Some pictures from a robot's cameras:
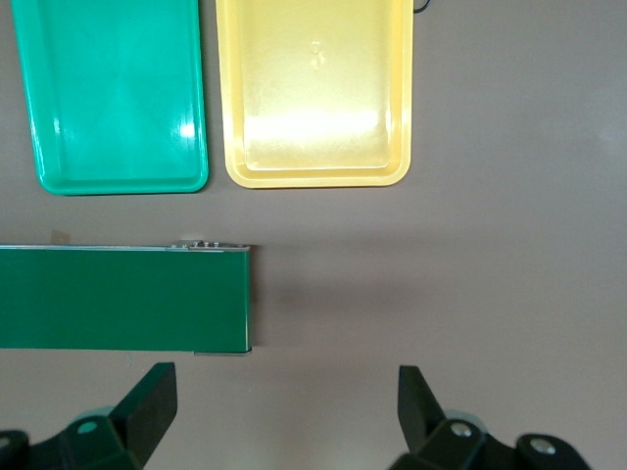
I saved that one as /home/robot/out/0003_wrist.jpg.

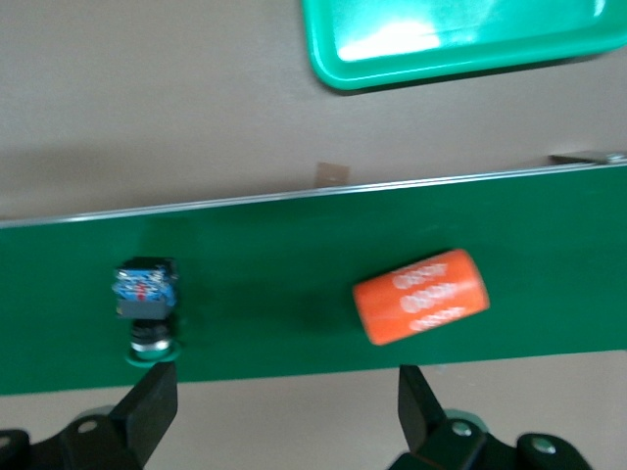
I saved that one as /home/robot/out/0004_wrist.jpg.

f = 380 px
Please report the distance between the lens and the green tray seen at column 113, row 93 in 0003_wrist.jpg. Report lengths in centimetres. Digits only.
55.2
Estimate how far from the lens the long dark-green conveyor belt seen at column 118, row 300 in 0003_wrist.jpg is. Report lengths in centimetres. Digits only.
53.2
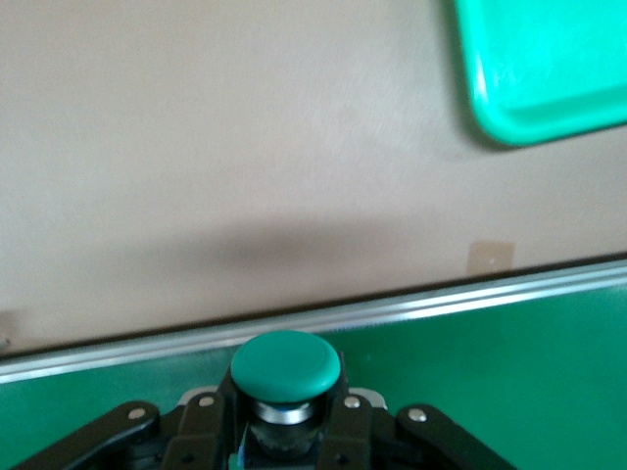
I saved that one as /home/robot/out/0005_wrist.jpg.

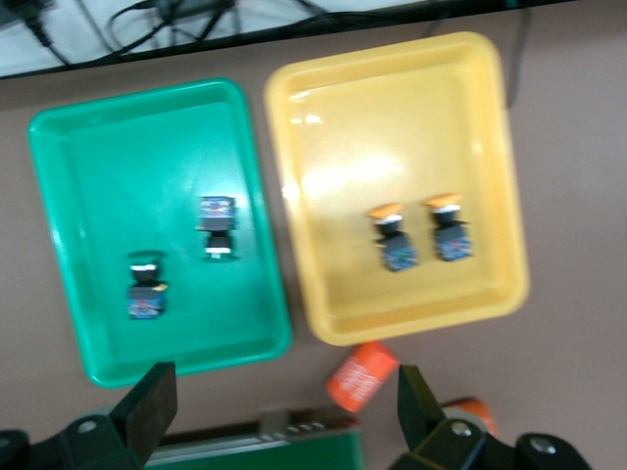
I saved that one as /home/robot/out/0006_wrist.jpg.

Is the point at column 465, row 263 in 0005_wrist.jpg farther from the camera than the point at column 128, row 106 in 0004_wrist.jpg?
no
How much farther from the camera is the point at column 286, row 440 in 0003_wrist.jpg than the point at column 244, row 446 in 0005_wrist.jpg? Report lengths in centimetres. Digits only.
51.4
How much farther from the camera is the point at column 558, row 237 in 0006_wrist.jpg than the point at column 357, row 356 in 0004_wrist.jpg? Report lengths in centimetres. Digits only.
17.0
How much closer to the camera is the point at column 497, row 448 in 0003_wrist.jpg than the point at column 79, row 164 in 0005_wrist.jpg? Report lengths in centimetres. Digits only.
14.7
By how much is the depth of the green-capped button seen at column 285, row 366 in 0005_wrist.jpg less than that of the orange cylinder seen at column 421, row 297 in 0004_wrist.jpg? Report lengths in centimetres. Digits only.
13.0
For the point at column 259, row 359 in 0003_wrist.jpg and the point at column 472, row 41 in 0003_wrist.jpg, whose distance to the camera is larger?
point at column 259, row 359 in 0003_wrist.jpg
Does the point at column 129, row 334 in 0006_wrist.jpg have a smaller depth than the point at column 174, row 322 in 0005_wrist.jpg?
no
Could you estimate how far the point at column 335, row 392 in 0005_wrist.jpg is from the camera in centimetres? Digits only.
12.5
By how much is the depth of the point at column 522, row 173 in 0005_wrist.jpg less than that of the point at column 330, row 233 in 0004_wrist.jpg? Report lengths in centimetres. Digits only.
3.9
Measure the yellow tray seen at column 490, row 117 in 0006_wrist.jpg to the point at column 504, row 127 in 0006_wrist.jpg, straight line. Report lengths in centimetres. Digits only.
3.6
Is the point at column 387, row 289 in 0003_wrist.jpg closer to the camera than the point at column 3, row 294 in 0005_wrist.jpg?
no
